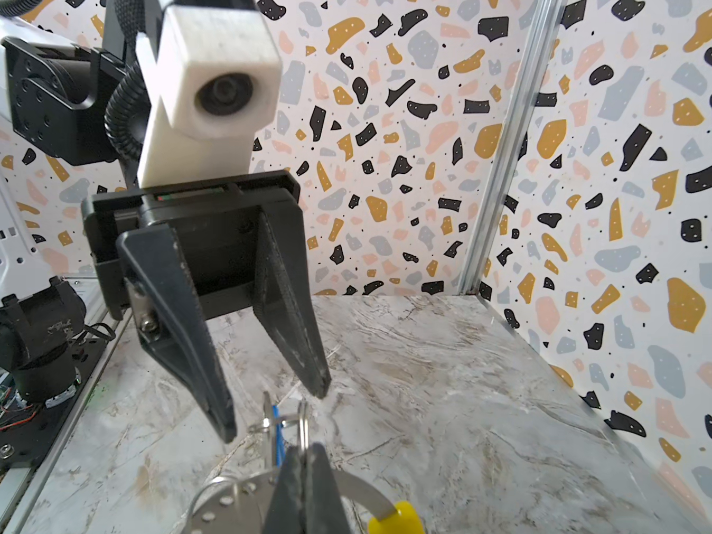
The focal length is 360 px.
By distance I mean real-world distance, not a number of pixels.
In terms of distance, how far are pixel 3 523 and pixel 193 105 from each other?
17.64 inches

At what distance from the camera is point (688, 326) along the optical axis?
50.7cm

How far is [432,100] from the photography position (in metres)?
0.72

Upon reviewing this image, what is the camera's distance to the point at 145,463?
1.238 ft

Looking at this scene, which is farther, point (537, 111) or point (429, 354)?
point (537, 111)

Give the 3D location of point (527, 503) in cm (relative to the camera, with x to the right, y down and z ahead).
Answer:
(18.8, 24.9, 43.8)

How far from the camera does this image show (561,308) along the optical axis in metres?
0.68

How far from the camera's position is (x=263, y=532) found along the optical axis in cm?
6.5

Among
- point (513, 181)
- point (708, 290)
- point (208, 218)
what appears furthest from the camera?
point (513, 181)

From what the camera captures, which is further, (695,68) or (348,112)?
(348,112)

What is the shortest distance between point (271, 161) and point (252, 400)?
0.43m

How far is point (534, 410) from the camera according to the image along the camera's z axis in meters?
0.57

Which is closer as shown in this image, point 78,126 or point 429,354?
point 78,126

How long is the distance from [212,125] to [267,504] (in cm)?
14.8

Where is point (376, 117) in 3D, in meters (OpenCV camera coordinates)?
(0.035, -0.276, 0.708)

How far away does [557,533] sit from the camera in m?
0.41

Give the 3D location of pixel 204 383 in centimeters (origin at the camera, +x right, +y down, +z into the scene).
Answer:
(-5.4, 3.9, 12.1)

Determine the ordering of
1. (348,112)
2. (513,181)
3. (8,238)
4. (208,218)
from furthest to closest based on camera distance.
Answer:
(513,181) → (348,112) → (8,238) → (208,218)

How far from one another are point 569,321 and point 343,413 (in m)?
0.42

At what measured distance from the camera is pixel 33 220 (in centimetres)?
61.8

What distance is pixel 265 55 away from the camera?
10.7cm

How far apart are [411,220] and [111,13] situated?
0.69 m

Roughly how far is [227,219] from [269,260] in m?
0.03
